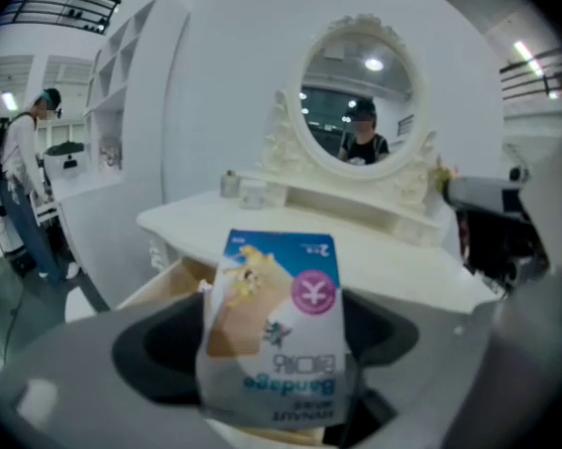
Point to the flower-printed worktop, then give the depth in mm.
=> Not in the image.
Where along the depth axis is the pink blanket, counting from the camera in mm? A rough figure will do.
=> Not in this picture.
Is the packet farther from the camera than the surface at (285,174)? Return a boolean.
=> False
